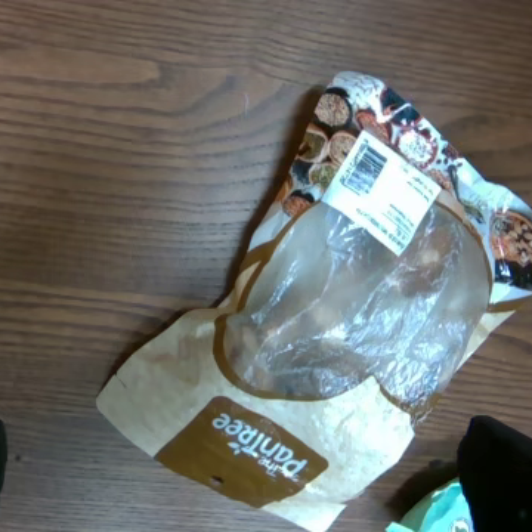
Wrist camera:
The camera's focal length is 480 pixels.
1. How far sideways must you move the gripper to be aligned with the bag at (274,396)?
0.8 in right.
2. Along the approach vector, what's the offset from the TCP to the bag?
4.0 in.
3. What is the lateral distance, with direction, from the gripper tips to the white label at (382,192)?
2.7 in right.
4. Work out how far the white label at (382,192) is from the camera's viewpoint.
8.5 in.
